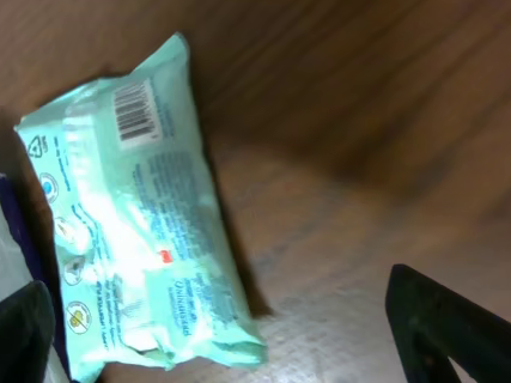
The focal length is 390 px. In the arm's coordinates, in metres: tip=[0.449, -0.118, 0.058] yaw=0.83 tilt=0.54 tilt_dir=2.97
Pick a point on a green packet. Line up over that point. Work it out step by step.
Green packet: pixel (147, 228)
Spot straight below the gripper: (259, 255)
Offset right in the image ≈ -0.037 m
Offset up in the image ≈ 0.012 m
Image right, in the arm's axes = (cos(yaw), sin(yaw)) = (cos(0.83), sin(0.83)) = (0.675, 0.738)
Image up, in the arm's axes = (-sin(yaw), cos(yaw)) = (-0.738, 0.675)
Move = offset right × image right + offset up × image up = -0.037 × (0.675, 0.738) + 0.012 × (-0.738, 0.675) = (-0.034, -0.019) m
New position = tip + move = (0.449, -0.118) + (-0.034, -0.019) = (0.415, -0.137) m
Length of the move = √((-0.034)² + (-0.019)²) = 0.039 m
Lined up already (within 0.02 m)? 0.039 ≥ 0.02, so no
